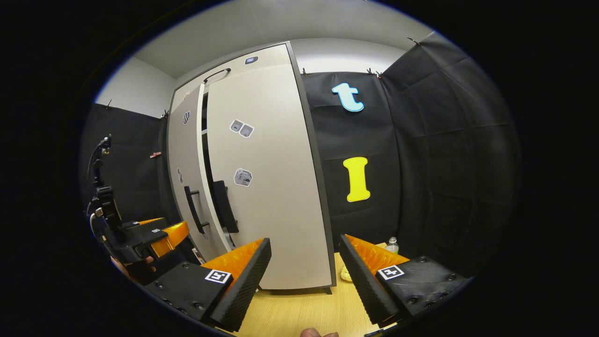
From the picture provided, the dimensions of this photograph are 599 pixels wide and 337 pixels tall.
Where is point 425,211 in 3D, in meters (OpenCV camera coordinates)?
(0.767, 0.277, 0.658)

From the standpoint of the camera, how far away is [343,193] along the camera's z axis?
37.07 inches

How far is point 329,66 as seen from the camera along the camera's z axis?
3.028ft

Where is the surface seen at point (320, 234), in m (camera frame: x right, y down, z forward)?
(0.051, 0.183, 0.356)

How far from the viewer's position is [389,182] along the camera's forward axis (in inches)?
36.05

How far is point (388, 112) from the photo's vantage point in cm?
89.2

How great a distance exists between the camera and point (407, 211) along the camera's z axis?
2.730 ft

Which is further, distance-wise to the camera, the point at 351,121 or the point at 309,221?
the point at 351,121

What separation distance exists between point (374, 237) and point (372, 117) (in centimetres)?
99.0

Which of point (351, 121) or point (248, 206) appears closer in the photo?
point (248, 206)

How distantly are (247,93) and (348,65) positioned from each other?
3.633ft

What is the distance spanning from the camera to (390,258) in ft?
0.251

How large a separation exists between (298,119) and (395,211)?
103.0 centimetres

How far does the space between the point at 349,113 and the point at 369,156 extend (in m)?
0.352

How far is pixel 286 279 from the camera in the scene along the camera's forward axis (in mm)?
378

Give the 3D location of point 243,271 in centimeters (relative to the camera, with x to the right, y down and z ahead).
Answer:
(-3.9, 7.6, 7.4)

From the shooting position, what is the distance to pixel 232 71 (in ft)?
1.145

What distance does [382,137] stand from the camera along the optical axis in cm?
90.6

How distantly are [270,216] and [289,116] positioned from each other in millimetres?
286

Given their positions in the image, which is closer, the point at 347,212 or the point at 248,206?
the point at 248,206

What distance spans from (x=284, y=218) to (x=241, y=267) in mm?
283
